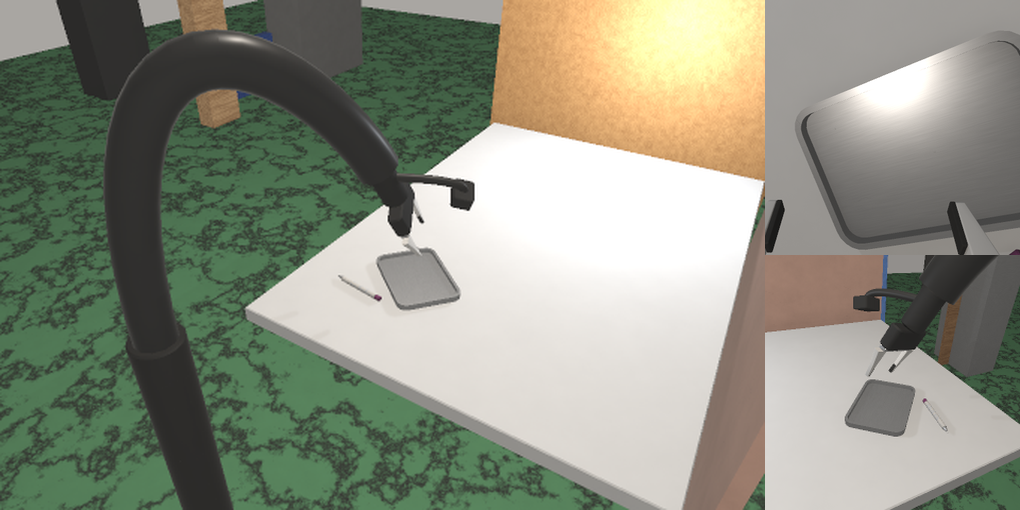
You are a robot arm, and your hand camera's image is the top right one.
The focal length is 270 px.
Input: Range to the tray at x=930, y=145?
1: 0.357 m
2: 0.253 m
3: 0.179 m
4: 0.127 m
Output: 3: 0.179 m
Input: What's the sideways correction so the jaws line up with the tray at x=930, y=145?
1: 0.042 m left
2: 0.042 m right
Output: 2: 0.042 m right
